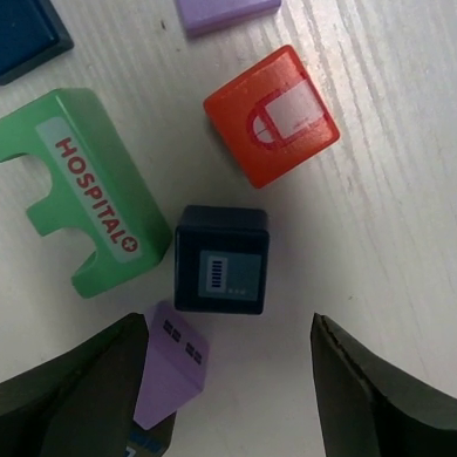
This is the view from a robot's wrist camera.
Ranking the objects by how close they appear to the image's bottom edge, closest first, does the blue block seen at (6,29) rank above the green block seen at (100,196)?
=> no
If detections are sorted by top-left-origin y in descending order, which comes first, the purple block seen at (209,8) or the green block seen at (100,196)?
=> the green block
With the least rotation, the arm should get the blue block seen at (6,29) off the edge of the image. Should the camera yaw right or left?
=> right
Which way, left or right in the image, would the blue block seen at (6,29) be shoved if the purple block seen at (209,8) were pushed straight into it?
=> left
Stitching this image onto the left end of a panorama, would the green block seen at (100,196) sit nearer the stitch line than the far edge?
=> no
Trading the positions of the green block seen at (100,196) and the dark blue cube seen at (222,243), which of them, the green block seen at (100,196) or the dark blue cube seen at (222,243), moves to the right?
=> the green block
